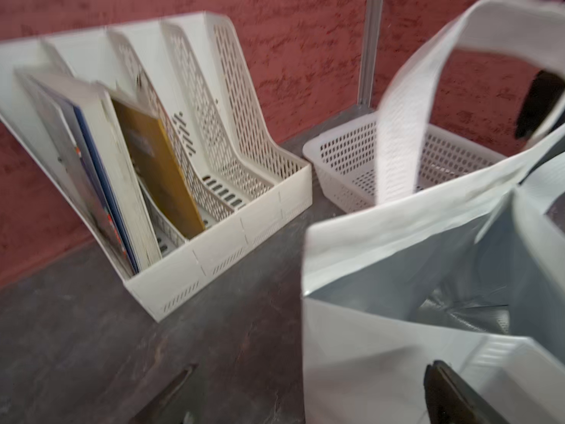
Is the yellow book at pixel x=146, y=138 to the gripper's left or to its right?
left
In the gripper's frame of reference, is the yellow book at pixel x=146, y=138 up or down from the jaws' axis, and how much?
up 39 millimetres
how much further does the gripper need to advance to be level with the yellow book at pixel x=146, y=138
about 257 millimetres
